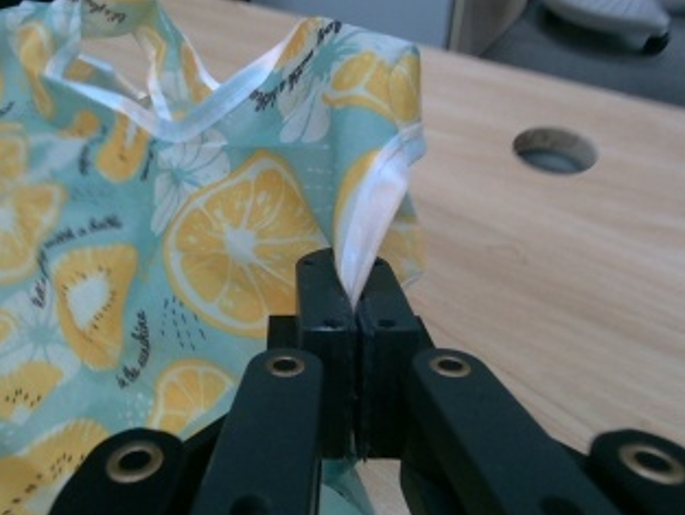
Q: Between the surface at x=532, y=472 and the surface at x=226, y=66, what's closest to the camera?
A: surface at x=532, y=472
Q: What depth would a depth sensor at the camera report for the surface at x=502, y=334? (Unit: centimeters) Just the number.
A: 23.0
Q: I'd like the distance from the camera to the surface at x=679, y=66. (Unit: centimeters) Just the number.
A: 146.4
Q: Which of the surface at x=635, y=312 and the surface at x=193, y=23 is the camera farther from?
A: surface at x=193, y=23
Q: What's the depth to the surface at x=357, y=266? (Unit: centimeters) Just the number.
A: 9.5
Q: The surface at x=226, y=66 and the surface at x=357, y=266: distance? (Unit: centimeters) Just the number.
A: 37.6
